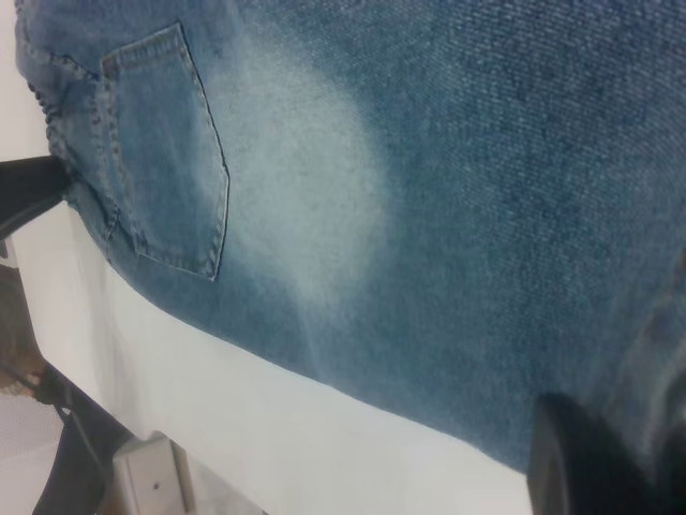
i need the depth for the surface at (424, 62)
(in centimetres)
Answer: approx. 16.7 cm
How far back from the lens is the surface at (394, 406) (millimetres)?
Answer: approx. 204 mm
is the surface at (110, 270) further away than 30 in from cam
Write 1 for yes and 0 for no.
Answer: 0
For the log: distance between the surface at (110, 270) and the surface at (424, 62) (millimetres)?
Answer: approx. 352 mm
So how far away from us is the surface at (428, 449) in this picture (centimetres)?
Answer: approx. 22.2 cm
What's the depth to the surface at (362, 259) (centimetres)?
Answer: approx. 20.0 cm
